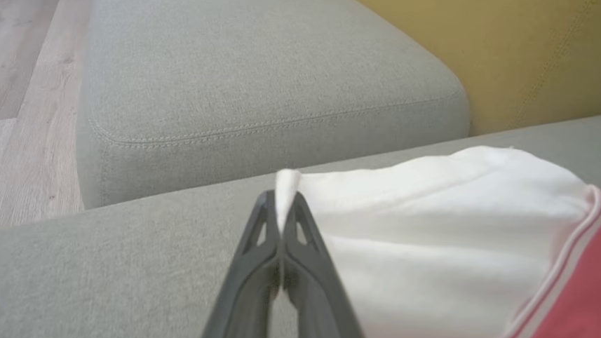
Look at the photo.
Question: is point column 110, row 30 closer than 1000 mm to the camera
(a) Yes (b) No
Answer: a

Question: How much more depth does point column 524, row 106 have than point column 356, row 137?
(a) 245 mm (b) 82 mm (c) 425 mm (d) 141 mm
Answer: b

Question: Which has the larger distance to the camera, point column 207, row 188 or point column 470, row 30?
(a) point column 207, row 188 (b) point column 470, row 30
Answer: b

